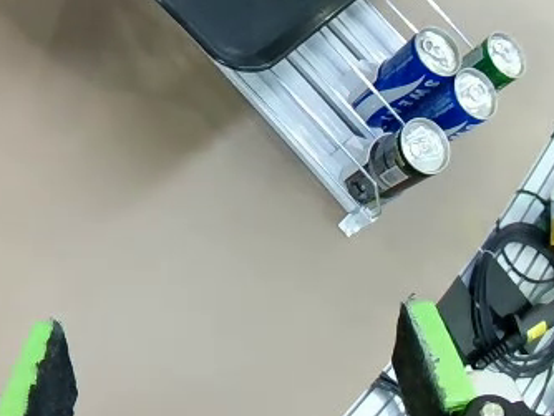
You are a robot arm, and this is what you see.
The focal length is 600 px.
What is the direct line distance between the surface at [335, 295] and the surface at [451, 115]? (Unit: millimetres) 208
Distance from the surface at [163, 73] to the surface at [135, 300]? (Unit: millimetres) 228
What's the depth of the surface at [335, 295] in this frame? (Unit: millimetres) 596
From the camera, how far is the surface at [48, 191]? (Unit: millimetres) 518
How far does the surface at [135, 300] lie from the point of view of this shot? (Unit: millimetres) 524
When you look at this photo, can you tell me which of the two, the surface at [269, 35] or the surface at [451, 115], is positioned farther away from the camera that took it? surface at [451, 115]
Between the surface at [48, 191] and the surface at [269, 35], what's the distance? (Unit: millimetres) 243
